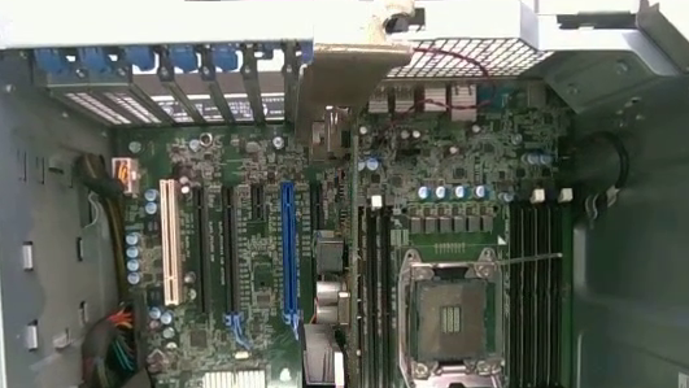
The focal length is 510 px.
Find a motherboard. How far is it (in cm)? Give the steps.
Pixel: (435, 205)
Edges: (132, 290), (570, 280)
Apparent span = sqrt((570 - 132)^2 + (290 - 280)^2) = 438 px
Physical span: about 31.6 cm
Distance = focal length * physical span / apparent span = 510 * 31.6 / 438 = 36.8 cm
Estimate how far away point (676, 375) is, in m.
0.275
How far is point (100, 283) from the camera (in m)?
0.333
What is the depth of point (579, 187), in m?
0.359
